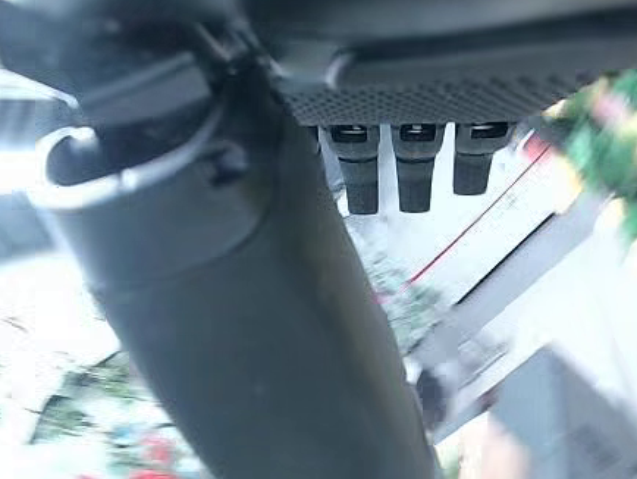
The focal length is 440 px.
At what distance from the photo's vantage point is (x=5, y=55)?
5.4cm

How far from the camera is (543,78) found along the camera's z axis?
0.190 ft

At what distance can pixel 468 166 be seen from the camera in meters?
0.151

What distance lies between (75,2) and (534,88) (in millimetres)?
64

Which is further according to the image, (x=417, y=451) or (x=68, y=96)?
(x=417, y=451)

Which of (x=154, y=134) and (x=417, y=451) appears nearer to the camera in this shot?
(x=154, y=134)

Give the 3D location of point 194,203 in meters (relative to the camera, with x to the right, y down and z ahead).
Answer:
(-0.015, -0.004, 0.055)

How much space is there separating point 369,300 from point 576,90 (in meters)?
0.046

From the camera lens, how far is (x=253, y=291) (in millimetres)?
61

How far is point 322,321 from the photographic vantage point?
0.216ft

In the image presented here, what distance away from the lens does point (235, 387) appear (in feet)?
0.218

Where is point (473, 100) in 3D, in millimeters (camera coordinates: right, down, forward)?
(29, -26, 81)

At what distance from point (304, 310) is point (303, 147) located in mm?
23

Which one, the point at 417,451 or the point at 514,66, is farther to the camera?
the point at 417,451

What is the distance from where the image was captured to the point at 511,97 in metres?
0.077

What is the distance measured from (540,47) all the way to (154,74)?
46mm

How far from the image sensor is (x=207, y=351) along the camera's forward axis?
0.064m

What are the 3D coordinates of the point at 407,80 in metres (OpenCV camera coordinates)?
(0.012, -0.021, 0.058)

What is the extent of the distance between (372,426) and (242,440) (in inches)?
0.84

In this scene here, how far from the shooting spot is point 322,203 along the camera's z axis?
0.066 meters
